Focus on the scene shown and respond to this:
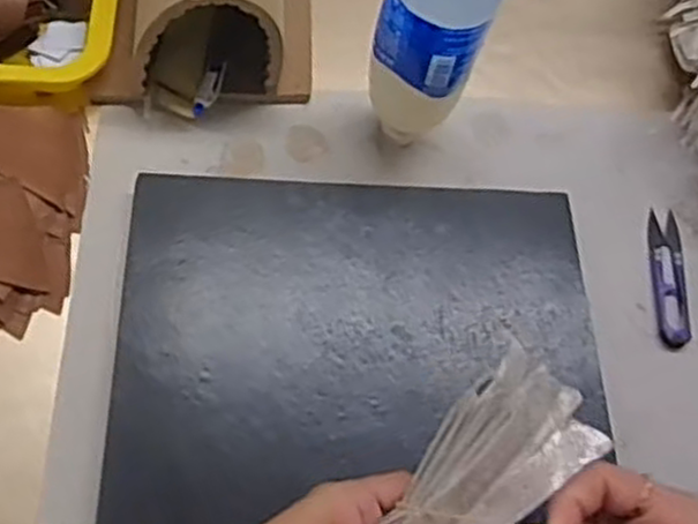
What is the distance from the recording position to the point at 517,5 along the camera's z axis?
2.318ft

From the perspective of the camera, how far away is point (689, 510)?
39.7 centimetres

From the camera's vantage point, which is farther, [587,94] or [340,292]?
[587,94]

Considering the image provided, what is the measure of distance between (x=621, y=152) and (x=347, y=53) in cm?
21.3

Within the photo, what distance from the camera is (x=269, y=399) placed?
1.717 feet

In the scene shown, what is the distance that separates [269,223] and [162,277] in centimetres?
8.1

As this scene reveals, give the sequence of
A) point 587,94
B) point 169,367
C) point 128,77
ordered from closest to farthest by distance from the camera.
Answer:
point 169,367 → point 128,77 → point 587,94

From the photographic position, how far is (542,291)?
572 millimetres

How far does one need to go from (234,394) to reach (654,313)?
288 millimetres

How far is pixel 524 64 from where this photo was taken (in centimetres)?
67.7

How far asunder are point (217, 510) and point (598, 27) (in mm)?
477

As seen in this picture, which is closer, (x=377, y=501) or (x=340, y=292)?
(x=377, y=501)

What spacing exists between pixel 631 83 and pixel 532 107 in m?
0.082

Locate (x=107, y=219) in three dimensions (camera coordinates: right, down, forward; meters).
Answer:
(-0.170, -0.030, 0.569)

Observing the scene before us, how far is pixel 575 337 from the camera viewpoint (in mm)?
564

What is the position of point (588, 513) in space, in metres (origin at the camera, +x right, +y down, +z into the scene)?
(0.104, 0.110, 0.397)

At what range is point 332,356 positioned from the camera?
0.539m

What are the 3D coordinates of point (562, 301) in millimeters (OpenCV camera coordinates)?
(135, 25, 570)

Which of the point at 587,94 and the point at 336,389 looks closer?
the point at 336,389

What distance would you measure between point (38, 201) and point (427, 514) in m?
0.333

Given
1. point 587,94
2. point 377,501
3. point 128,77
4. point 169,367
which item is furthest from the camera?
point 587,94

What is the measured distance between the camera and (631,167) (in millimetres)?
641

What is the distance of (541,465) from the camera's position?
1.382 ft
